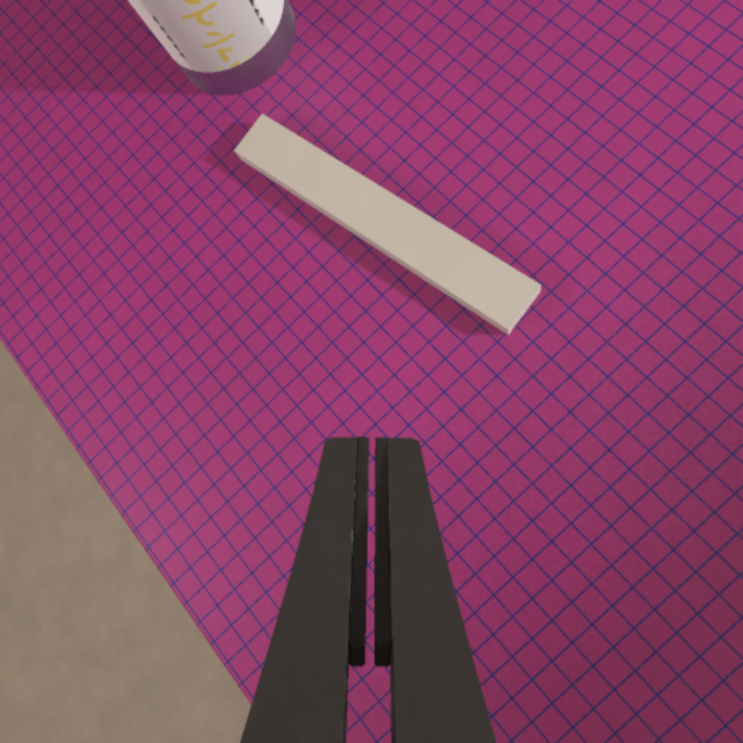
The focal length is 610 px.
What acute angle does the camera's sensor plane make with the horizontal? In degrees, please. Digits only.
17

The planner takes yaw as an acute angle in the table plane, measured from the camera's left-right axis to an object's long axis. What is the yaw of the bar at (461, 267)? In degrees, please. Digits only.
38

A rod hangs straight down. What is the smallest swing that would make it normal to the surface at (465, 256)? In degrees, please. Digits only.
0

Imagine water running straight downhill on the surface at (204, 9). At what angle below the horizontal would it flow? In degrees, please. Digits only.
90

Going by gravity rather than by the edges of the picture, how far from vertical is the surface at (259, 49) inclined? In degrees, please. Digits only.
1

